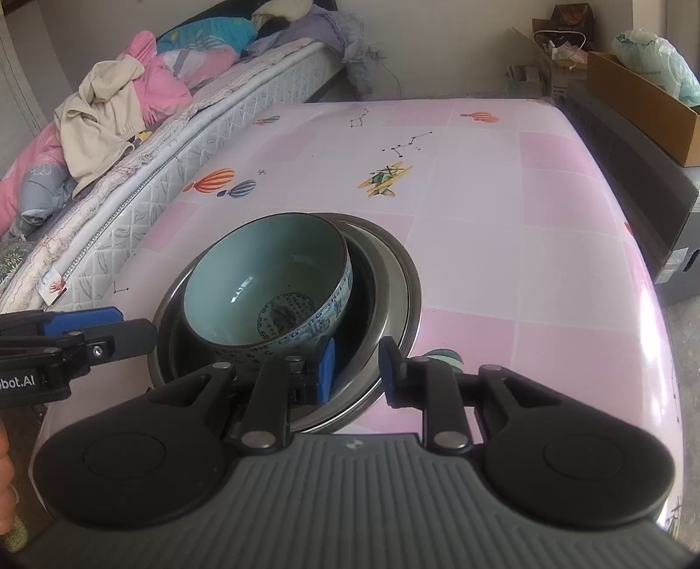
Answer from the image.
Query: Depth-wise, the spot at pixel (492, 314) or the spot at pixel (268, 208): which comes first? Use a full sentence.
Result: Depth-wise, of the spot at pixel (492, 314) and the spot at pixel (268, 208), the nearer is the spot at pixel (492, 314).
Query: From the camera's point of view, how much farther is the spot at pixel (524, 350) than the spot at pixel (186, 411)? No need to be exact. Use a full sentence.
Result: The extra depth of the spot at pixel (524, 350) over the spot at pixel (186, 411) is 14 cm.
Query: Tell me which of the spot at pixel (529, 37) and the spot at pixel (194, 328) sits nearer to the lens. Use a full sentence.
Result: In the depth comparison of the spot at pixel (529, 37) and the spot at pixel (194, 328), the closer one is the spot at pixel (194, 328).
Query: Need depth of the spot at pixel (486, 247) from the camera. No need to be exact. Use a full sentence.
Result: From the lens, the spot at pixel (486, 247) is about 26 cm away.
